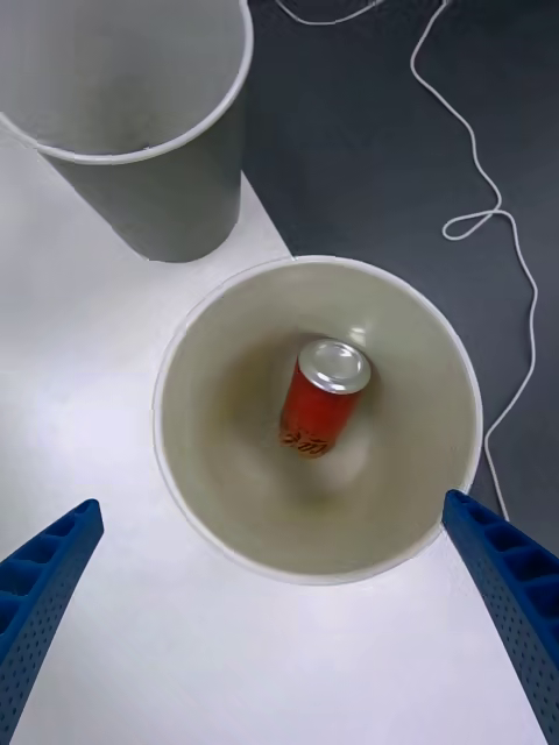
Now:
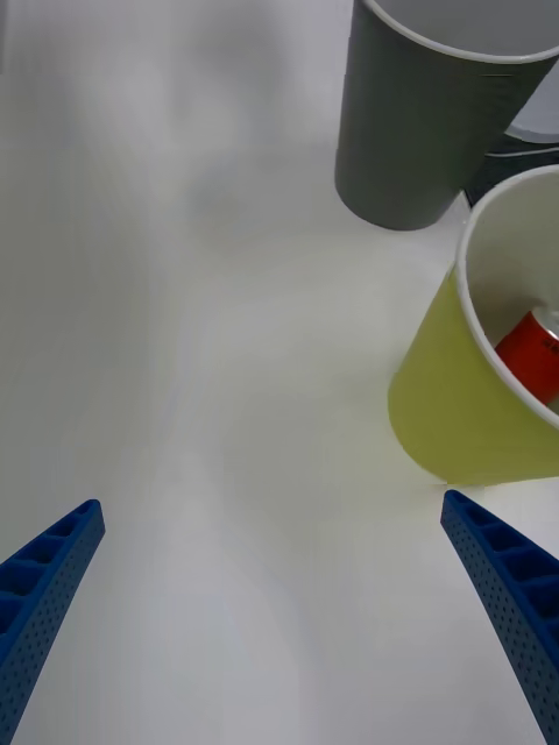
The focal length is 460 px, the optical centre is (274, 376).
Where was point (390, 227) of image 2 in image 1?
[185, 261]
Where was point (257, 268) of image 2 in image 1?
[70, 360]
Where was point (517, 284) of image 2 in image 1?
[280, 342]
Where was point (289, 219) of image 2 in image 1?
[84, 292]
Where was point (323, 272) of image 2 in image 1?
[134, 340]
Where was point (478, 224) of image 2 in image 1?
[169, 379]
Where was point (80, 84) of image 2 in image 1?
out of view
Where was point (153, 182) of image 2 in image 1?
out of view
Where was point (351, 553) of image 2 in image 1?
[232, 603]
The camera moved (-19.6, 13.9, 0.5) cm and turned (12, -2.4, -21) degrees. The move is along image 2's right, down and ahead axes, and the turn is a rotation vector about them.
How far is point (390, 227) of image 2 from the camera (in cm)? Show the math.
Same point in image 1: (185, 261)
Lens distortion: small
Without the rotation = (185, 261) rotated by (-12, 2.4, 21) degrees = (235, 338)
Parallax in x = 235 - 390 = -155 px
Pixels from centre = 235 - 274 = -39 px
Depth = (focal length * move right - pixels from centre * move ahead) / parallax = (460 * (-19.6) - (-39) * 0.5) / (-155) = (-9016 - (-19.5)) / (-155) = -8996.5 / (-155) = 58.0 cm
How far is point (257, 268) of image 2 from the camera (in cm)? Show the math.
Same point in image 1: (70, 360)
Lens distortion: small
Without the rotation = (70, 360) rotated by (-12, 2.4, 21) degrees = (94, 386)
Parallax in x = 94 - 257 = -163 px
Pixels from centre = 94 - 274 = -180 px
Depth = (focal length * move right - pixels from centre * move ahead) / parallax = (460 * (-19.6) - (-180) * 0.5) / (-163) = (-9016 - (-90)) / (-163) = -8926 / (-163) = 54.8 cm
